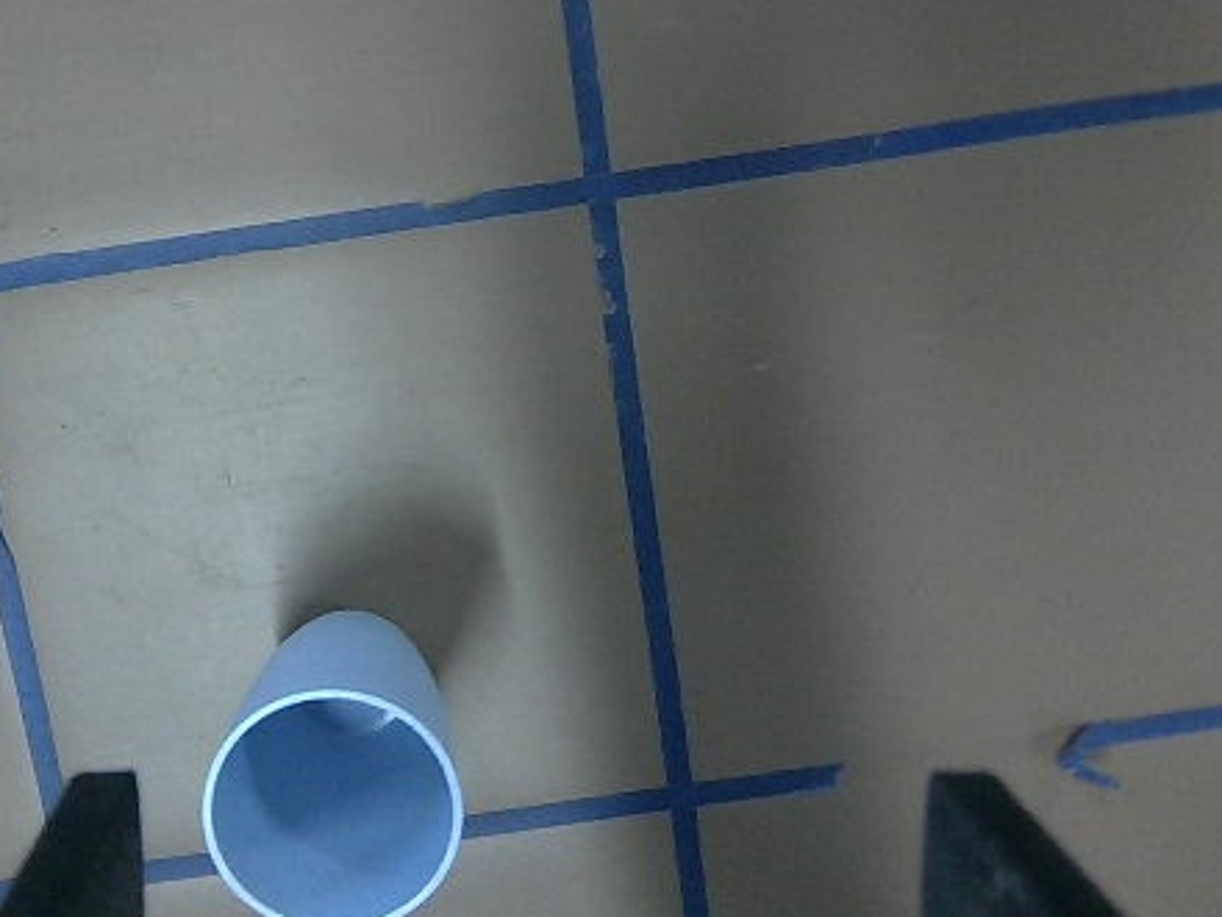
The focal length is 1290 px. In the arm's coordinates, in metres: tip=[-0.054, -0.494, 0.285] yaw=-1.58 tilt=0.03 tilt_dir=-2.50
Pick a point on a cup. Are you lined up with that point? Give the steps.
Cup: at (334, 807)
Where the gripper would land: (450, 381)
Offset right in the image ≈ -0.044 m
Offset up in the image ≈ -0.141 m
Image right, in the arm's axes = (cos(yaw), sin(yaw)) = (cos(-1.58), sin(-1.58)) = (-0.009, -1.000)
Image up, in the arm's axes = (-sin(yaw), cos(yaw)) = (1.000, -0.009)
Move = offset right · image right + offset up · image up = -0.044 · (-0.009, -1.000) + (-0.141) · (1.000, -0.009) = (-0.141, 0.045) m
Goal = tip + move = (-0.054, -0.494) + (-0.141, 0.045) = (-0.195, -0.449) m
Distance to move = √((-0.141)² + 0.045²) = 0.148 m
Lined up (within 0.02 m)? 0.148 ≥ 0.02, so no
